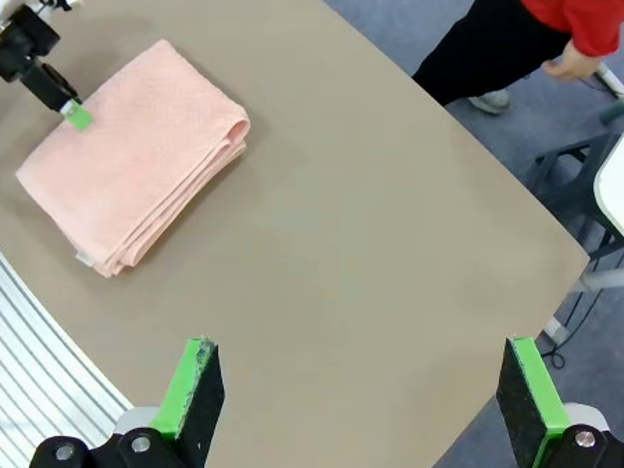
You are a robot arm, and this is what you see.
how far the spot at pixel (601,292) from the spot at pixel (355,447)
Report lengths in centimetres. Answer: 143.4 centimetres
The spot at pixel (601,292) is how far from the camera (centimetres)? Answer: 164.5 centimetres
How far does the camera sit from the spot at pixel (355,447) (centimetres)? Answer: 63.0 centimetres
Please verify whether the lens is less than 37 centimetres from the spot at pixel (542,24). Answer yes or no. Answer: No
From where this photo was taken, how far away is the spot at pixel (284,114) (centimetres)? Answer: 69.0 centimetres
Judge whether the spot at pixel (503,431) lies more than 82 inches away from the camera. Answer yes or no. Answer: No
